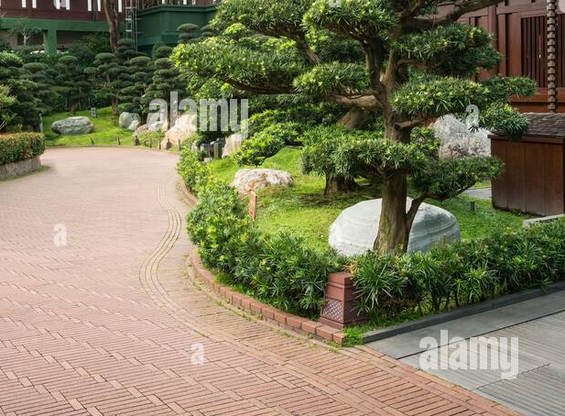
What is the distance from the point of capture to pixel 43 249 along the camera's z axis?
10.8 m

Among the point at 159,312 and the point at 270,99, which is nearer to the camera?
the point at 159,312

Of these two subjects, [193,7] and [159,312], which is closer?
[159,312]

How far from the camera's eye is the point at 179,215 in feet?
46.5

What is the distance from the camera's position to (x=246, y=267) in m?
7.82

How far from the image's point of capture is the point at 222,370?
5.89 m

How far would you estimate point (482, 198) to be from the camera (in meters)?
12.5

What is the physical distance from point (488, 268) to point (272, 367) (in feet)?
8.39

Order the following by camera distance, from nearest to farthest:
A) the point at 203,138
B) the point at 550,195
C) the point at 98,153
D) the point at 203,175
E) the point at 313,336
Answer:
1. the point at 313,336
2. the point at 550,195
3. the point at 203,175
4. the point at 203,138
5. the point at 98,153

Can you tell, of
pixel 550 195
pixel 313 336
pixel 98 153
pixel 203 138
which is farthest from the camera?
pixel 98 153

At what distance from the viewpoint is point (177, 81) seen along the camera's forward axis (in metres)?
34.2

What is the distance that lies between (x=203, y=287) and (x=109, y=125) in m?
29.9

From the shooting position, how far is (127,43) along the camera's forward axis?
4065cm

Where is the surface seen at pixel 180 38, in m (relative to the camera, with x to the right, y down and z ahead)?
(-5.50, -9.20, 40.10)

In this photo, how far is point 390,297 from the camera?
6859 mm

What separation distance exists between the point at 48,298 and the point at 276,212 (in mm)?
4939

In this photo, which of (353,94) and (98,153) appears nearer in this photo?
(353,94)

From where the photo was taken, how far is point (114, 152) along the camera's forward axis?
97.7ft

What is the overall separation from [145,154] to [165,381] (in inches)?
937

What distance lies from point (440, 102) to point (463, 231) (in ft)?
12.0

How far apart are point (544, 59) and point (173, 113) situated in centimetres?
2039

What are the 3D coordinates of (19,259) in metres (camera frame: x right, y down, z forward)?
(-3.60, 0.71, 10.09)

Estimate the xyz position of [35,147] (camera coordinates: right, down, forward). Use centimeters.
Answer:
(-777, -188, 2303)
